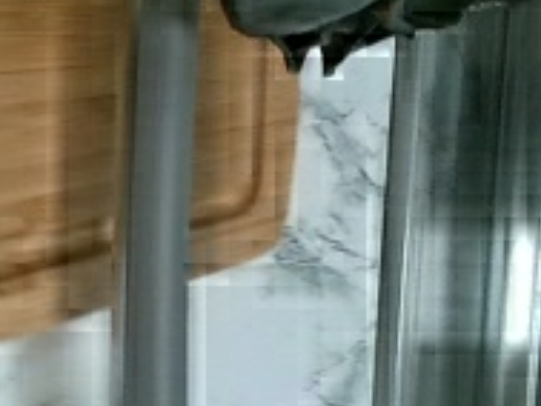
Looking through the camera, the point at x=485, y=261 is about 0.336 m away.
The point at x=485, y=261 lies at a distance from the point at x=218, y=264 of about 0.127 m.
Between the point at x=78, y=295 and the point at x=241, y=244, the lens is nearest to the point at x=78, y=295.
The distance between the lens and the point at x=384, y=395 is 0.349 m.
The camera is separated from the point at x=218, y=264 by 0.249 m.
The distance from the point at x=90, y=293 to the point at x=384, y=395 is 0.169 m.
Along the optical axis, the point at x=508, y=101 lies beyond the point at x=90, y=293 by 0.121 m.
